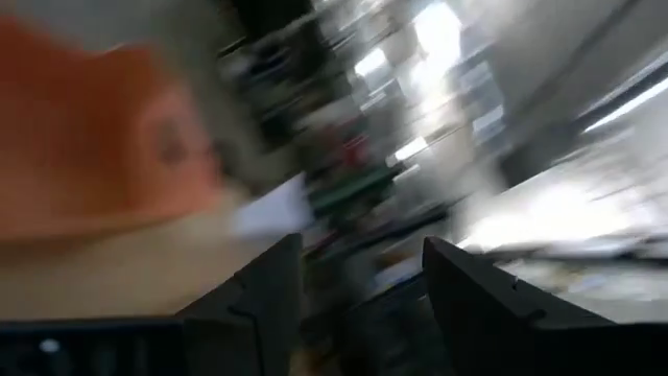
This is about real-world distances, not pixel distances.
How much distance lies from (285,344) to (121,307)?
29.5 cm

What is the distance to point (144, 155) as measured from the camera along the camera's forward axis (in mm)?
347

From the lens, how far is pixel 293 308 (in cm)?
8.9

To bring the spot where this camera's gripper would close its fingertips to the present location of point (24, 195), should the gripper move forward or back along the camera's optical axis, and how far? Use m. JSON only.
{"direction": "forward", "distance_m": 0.138}

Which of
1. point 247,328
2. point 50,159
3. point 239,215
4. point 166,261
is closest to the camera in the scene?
point 247,328

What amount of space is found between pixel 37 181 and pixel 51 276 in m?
0.075

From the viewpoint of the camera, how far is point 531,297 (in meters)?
0.067

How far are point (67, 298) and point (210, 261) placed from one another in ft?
0.610

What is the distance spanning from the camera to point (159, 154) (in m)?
0.359

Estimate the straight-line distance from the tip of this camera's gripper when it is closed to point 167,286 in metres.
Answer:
0.328

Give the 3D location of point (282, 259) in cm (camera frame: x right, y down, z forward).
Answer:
(-1.4, 1.7, 8.4)

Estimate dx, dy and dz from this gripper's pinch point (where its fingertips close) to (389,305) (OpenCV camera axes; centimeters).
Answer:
(10.4, 22.6, 62.0)

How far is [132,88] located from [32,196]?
0.147 meters

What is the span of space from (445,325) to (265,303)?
0.168 feet

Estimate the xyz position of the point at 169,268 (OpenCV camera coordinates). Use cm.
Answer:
(-18.7, 8.6, 37.6)

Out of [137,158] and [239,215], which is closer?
[137,158]

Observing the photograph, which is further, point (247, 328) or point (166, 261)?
point (166, 261)

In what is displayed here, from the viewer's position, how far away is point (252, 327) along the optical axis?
0.186 feet

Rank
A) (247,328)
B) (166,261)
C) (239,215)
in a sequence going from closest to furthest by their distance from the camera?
1. (247,328)
2. (166,261)
3. (239,215)

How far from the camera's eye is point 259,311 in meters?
0.061

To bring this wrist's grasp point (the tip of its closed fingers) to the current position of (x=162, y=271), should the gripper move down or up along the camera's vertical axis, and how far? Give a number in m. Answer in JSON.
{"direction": "down", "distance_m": 0.067}

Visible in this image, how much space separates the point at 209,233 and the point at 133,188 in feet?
0.485

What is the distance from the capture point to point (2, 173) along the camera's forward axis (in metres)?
0.240

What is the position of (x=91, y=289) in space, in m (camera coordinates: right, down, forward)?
(-0.210, 0.084, 0.286)

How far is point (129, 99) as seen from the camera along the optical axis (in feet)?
1.146

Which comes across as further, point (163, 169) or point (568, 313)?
point (163, 169)

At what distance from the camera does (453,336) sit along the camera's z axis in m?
0.085
